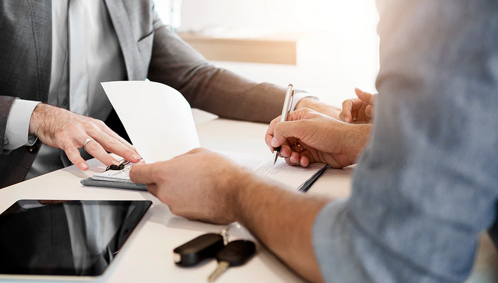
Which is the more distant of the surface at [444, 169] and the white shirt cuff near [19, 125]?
The more distant is the white shirt cuff near [19, 125].
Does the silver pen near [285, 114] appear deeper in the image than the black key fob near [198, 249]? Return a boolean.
True
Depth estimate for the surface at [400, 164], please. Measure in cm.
64.8 cm, roughly.
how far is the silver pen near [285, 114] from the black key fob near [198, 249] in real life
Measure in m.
My estimate is 0.397 m.
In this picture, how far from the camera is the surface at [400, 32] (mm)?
Roughly 665 mm from the viewpoint.
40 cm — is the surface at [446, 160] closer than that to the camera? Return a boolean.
False
